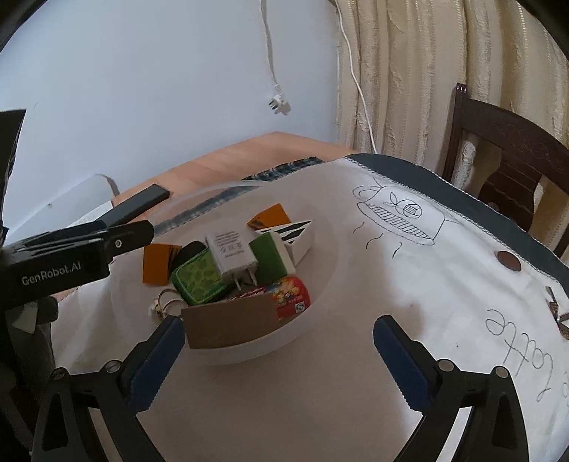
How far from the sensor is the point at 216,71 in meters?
0.444

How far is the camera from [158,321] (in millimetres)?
153

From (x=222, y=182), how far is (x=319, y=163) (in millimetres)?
171

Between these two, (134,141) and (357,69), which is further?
(357,69)

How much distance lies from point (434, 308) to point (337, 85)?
0.786 meters

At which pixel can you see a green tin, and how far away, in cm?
(197, 283), 16.9 cm

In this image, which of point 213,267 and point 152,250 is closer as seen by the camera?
point 213,267

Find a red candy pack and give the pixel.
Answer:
[292,296]

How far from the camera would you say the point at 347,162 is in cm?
39.1

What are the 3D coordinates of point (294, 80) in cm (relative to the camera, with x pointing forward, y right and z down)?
(58.8, 3.2, -45.8)

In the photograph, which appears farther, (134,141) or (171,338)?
(134,141)

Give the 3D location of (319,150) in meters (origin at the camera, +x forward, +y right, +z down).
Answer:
(0.471, 0.076, -0.174)

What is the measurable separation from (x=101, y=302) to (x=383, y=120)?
777 mm

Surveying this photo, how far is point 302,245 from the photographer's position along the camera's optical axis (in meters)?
0.211

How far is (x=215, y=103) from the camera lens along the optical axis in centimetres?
48.9

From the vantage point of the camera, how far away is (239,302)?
133 millimetres

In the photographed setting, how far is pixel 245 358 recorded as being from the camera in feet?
0.387

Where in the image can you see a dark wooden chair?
(503, 167)

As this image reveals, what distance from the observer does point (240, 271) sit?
16.5 centimetres

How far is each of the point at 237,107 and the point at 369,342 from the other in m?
0.586

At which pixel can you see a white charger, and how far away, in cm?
[230, 255], 16.6 cm
